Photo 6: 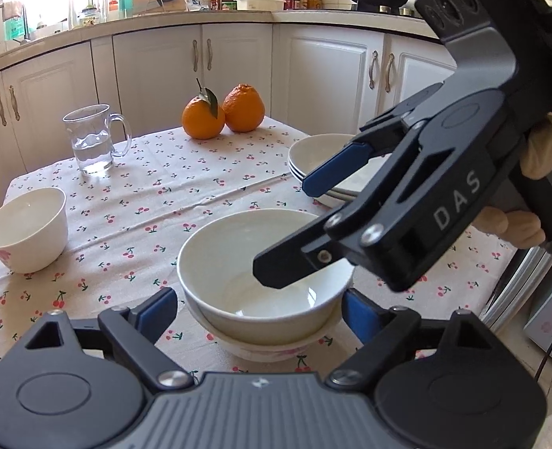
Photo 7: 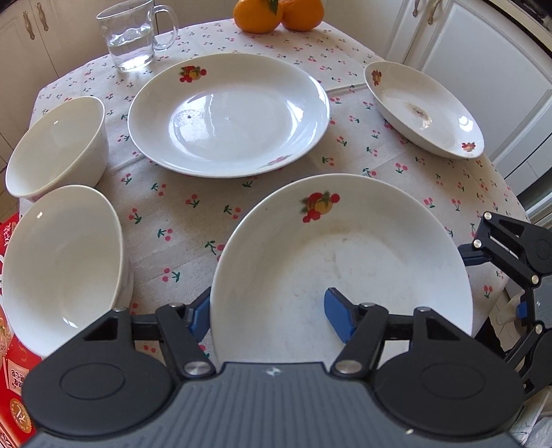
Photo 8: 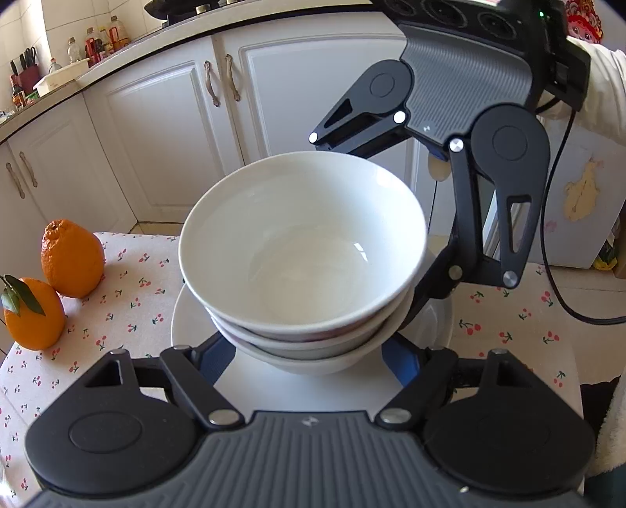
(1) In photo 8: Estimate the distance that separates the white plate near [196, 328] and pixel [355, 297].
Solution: 0.116 metres
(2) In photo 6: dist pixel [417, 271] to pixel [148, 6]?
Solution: 1.656 metres
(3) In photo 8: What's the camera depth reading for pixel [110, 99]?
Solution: 0.725 metres
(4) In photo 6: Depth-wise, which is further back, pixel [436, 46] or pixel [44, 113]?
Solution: pixel [44, 113]
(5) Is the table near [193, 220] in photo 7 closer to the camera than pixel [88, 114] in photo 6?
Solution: yes
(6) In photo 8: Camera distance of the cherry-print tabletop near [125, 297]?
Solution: 0.257 metres
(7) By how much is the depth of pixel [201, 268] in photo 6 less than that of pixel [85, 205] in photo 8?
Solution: 0.696 metres
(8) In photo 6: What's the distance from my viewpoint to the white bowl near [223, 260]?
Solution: 0.190 metres
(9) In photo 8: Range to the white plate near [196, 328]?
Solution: 0.189 metres
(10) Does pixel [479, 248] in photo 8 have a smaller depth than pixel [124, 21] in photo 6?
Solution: yes
